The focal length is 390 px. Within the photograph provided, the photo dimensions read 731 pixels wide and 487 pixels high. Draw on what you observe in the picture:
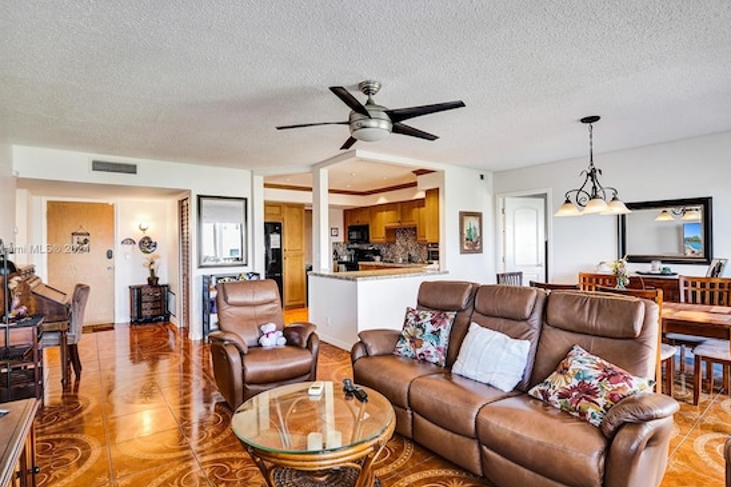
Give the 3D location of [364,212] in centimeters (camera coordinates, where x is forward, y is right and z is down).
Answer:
(883, -3, -68)

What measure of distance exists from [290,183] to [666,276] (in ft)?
18.6

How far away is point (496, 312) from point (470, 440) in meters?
0.96

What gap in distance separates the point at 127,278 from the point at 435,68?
20.7ft

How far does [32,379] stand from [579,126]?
220 inches

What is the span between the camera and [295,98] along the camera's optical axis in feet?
10.0

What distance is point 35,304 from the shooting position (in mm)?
3491

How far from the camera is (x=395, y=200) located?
26.6 ft

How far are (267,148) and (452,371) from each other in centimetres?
324

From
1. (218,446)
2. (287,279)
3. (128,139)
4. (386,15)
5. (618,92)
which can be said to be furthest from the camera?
(287,279)

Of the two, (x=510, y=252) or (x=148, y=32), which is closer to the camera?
(x=148, y=32)

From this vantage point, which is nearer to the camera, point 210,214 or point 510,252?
point 210,214

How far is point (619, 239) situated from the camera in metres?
5.21

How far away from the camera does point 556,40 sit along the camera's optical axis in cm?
238

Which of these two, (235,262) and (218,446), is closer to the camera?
(218,446)

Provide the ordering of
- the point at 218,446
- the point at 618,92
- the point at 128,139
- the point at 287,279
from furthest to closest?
the point at 287,279, the point at 128,139, the point at 618,92, the point at 218,446

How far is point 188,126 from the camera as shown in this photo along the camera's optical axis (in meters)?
3.66

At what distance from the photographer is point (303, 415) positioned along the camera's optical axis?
199cm

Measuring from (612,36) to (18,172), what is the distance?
555 centimetres

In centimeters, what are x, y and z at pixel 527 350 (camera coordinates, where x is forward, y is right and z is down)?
(253, 102, 67)

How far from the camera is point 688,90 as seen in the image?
10.5ft

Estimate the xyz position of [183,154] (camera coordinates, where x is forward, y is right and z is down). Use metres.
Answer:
(4.74, -2.24, -1.09)

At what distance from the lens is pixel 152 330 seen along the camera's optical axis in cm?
607
